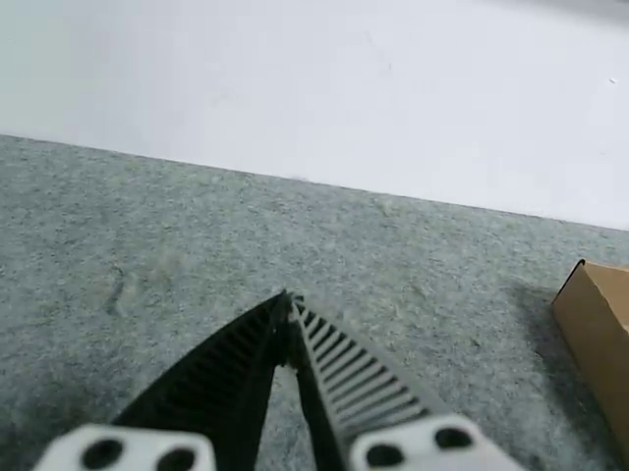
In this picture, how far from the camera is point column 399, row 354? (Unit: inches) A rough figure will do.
Maybe 11 inches.

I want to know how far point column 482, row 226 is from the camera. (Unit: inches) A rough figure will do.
Depth: 18 inches.

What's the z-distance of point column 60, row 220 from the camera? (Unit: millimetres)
343 millimetres from the camera.

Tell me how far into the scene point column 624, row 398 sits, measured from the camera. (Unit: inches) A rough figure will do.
Roughly 10 inches from the viewpoint.

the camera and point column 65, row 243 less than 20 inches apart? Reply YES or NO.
YES.

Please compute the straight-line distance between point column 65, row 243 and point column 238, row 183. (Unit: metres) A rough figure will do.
Somewhere around 0.17 metres.

